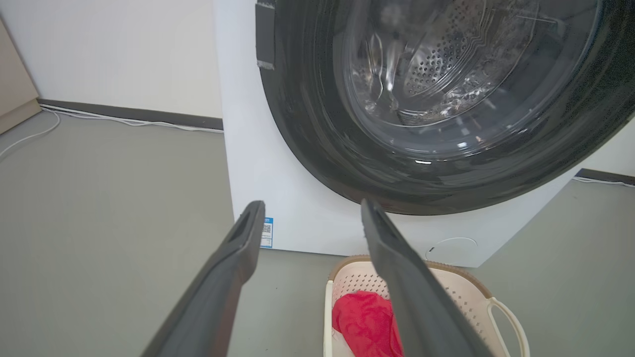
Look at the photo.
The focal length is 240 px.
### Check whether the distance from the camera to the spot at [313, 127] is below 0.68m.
Yes

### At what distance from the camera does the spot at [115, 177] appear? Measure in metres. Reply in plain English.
I'd estimate 0.722m.

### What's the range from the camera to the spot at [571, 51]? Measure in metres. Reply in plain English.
0.288m, roughly.

